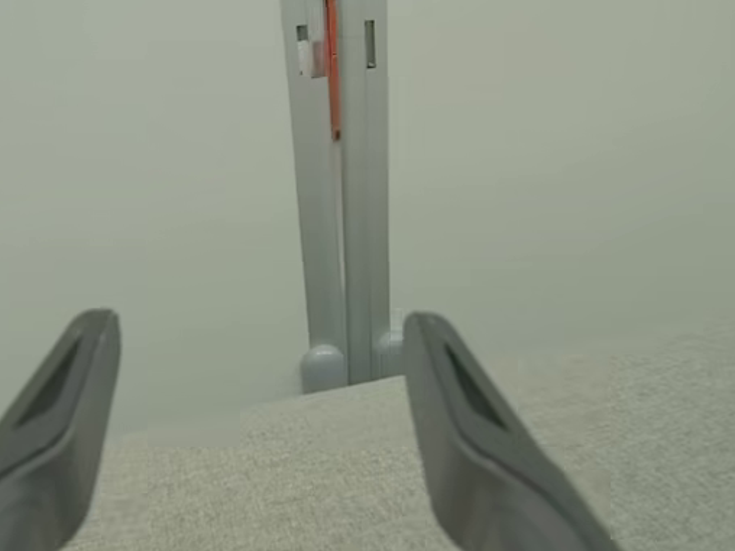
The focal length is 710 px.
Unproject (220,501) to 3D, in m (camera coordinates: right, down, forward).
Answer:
(-0.048, 0.076, 0.229)

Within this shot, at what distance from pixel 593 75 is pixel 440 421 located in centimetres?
58.9

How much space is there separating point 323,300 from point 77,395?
1.731 feet

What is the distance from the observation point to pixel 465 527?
87 mm

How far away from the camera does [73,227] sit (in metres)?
0.507

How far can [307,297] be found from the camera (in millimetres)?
601

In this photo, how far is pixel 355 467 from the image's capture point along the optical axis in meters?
0.249

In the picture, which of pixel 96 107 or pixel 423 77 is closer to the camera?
pixel 96 107

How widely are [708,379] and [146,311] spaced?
0.396 meters

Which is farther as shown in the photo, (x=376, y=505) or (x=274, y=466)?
(x=274, y=466)

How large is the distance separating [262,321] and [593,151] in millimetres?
320

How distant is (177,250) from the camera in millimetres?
544

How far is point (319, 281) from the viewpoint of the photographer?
0.599 m

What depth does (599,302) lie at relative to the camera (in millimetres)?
709

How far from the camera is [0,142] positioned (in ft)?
1.540

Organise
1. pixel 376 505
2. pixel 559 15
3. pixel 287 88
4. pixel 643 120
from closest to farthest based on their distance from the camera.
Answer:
pixel 376 505
pixel 287 88
pixel 559 15
pixel 643 120

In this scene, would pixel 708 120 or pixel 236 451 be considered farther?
pixel 708 120

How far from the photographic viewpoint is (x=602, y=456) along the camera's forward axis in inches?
9.87

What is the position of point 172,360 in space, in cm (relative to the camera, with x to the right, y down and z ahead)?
(-16.1, 7.2, 57.4)

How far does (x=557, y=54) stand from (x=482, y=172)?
109 millimetres

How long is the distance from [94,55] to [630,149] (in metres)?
0.457

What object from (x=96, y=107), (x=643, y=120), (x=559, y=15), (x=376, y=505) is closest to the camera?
(x=376, y=505)

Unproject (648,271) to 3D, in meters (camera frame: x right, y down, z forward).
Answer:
(0.261, -0.003, 0.718)
